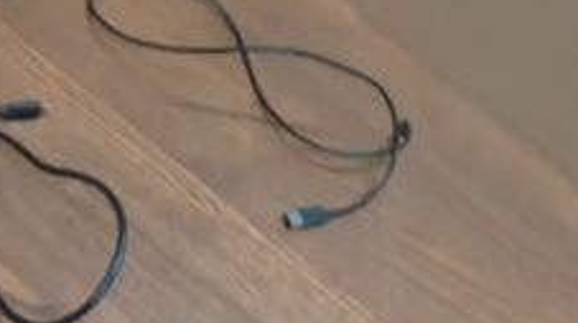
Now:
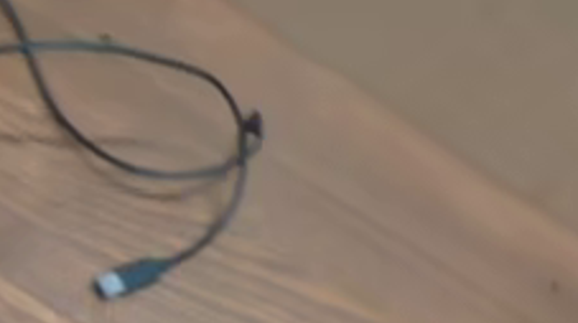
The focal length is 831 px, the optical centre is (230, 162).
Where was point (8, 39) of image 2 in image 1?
[231, 44]
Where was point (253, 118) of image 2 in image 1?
[404, 124]
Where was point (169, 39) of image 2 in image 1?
[345, 60]
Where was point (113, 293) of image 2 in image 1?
[296, 225]
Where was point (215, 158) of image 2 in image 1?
[372, 147]
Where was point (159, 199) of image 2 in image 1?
[330, 171]
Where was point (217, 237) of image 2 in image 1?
[369, 203]
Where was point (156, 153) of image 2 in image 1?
[331, 140]
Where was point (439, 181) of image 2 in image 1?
[551, 197]
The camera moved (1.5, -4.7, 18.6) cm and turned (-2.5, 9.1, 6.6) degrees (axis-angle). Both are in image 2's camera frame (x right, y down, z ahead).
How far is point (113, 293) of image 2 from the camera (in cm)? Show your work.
Match in image 1: (296, 225)
Lens distortion: small
Corrected for the turn = (296, 225) rotated by (2.5, -9.1, -6.6) degrees = (169, 188)
Shift in y = 188 - 293 = -105 px
Pixels from centre = 188 - 162 = 26 px
Depth = (focal length * move down - pixels from centre * move ahead) / shift = (831 * (-4.7) - 26 * 18.6) / (-105) = (-3905.7 - 483.6) / (-105) = -4389.3 / (-105) = 41.8 cm
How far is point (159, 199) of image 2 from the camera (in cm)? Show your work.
Match in image 1: (330, 171)
Lens distortion: small
Corrected for the turn = (330, 171) rotated by (2.5, -9.1, -6.6) degrees = (196, 131)
Shift in y = 131 - 199 = -68 px
Pixels from centre = 131 - 162 = -31 px
Depth = (focal length * move down - pixels from centre * move ahead) / shift = (831 * (-4.7) - (-31) * 18.6) / (-68) = (-3905.7 - (-576.6)) / (-68) = -3329.1 / (-68) = 49.0 cm
